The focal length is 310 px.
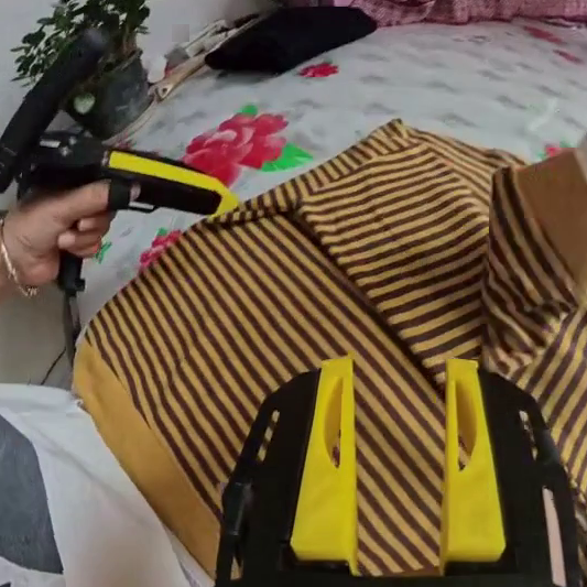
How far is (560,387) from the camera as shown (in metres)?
0.158

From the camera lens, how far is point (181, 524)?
19.6cm

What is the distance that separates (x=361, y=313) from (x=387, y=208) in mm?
111

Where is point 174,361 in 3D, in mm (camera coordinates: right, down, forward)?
(-110, 56, 274)

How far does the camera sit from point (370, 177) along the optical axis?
0.311 metres

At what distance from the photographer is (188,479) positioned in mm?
214

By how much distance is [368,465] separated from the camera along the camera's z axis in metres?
0.175

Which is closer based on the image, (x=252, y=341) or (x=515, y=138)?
(x=252, y=341)

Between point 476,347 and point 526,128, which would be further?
point 526,128

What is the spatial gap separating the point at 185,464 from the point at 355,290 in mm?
199

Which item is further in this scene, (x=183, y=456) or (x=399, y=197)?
(x=399, y=197)

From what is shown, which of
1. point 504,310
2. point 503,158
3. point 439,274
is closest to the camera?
point 504,310

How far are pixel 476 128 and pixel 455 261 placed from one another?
9.73 inches

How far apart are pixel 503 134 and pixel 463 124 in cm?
5.6

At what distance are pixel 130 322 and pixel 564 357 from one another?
0.403 metres

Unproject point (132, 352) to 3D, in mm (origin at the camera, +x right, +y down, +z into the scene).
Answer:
(-162, 49, 291)

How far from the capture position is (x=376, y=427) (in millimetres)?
188

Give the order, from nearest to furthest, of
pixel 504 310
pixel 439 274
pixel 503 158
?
pixel 504 310 < pixel 439 274 < pixel 503 158

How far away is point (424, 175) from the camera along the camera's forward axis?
0.293 meters

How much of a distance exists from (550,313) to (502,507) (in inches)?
7.16

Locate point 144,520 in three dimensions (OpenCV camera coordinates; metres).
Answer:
(-0.136, 0.169, 0.199)

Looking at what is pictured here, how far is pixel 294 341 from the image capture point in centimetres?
24.7

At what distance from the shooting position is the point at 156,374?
10.67 inches
